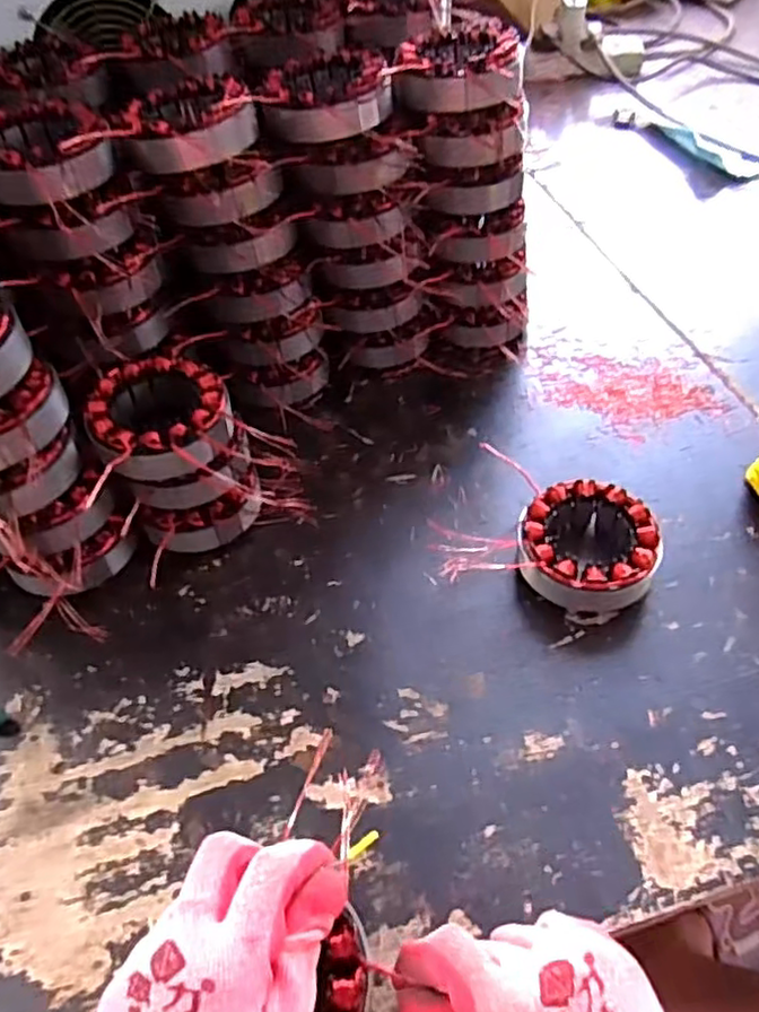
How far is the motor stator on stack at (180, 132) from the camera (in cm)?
47.3
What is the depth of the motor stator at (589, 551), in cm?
47.6
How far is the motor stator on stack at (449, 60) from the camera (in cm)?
50.9
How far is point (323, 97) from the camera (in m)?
0.482
